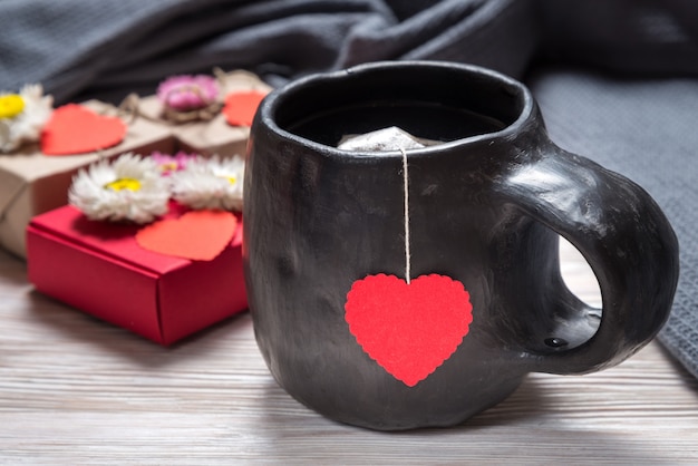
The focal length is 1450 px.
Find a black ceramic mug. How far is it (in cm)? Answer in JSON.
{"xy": [440, 245], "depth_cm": 43.2}
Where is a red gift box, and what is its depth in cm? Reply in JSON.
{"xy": [132, 277], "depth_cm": 52.7}
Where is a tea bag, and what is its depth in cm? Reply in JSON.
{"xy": [384, 141], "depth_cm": 46.1}
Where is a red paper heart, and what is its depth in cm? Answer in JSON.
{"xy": [408, 322], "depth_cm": 44.3}
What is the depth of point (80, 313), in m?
0.555
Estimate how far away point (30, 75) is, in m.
0.691
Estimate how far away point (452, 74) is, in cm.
49.0
